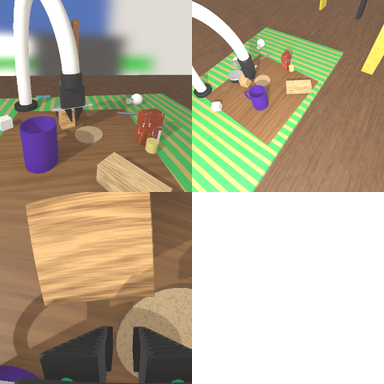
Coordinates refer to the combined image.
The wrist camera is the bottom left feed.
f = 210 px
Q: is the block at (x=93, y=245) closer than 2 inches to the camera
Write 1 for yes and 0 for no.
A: 0
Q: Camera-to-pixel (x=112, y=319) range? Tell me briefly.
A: About 5.9 inches from the camera.
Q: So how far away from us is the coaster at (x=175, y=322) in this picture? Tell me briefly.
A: Somewhere near 5.6 inches.
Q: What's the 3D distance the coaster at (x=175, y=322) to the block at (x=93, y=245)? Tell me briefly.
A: ~3.7 inches
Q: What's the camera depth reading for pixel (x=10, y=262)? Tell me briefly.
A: Depth: 5.6 inches.
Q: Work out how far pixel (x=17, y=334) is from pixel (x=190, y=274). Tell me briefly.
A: The distance is about 5.5 inches.
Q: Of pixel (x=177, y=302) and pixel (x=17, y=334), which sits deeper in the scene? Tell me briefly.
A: Pixel (x=17, y=334), I'd say.
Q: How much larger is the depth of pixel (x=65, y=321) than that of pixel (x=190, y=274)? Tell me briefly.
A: Depth difference is 0.8 inches.
